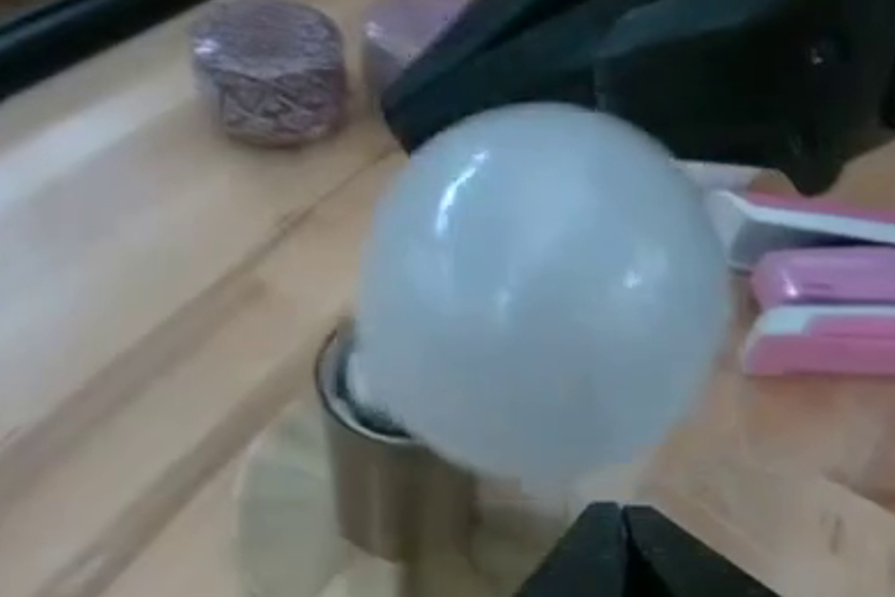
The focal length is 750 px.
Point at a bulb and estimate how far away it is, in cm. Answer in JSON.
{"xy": [545, 296], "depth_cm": 10.1}
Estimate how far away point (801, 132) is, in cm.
12.5
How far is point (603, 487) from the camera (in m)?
0.25
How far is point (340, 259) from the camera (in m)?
0.29
